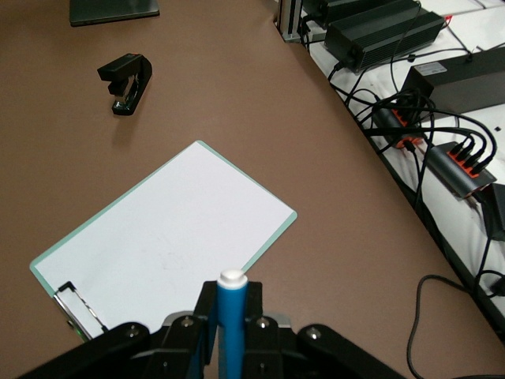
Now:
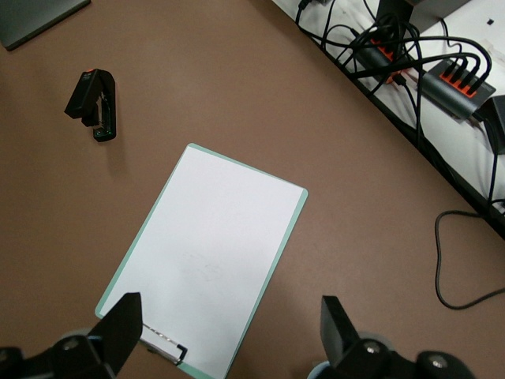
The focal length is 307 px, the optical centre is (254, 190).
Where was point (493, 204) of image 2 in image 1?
[480, 284]
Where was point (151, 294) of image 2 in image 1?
[100, 264]
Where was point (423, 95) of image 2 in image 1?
[428, 167]
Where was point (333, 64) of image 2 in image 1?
[352, 118]
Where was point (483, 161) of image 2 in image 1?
[476, 241]
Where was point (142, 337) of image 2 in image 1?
[68, 305]
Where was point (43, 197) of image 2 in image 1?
[37, 143]
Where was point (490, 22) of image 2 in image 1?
[497, 129]
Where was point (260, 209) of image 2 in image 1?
[245, 216]
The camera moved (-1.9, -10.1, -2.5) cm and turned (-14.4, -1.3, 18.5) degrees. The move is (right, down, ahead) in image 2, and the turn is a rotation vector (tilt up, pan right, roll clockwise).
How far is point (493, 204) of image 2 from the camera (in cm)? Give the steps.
In image 1: (480, 284)
Lens distortion: small
Without the rotation = (480, 284) rotated by (14.4, 1.3, -18.5) degrees = (493, 130)
Parallax in y = 130 - 204 = -74 px
Pixels from centre = 130 - 190 = -60 px
Depth = (focal length * move down - pixels from centre * move ahead) / parallax = (307 * (-10.1) - (-60) * (-2.5)) / (-74) = (-3100.7 - 150) / (-74) = -3250.7 / (-74) = 43.9 cm
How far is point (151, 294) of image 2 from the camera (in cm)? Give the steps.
In image 1: (100, 264)
Lens distortion: small
Without the rotation = (100, 264) rotated by (14.4, 1.3, -18.5) degrees = (133, 228)
Parallax in y = 228 - 294 = -66 px
Pixels from centre = 228 - 190 = 38 px
Depth = (focal length * move down - pixels from centre * move ahead) / parallax = (307 * (-10.1) - 38 * (-2.5)) / (-66) = (-3100.7 - (-95)) / (-66) = -3005.7 / (-66) = 45.5 cm
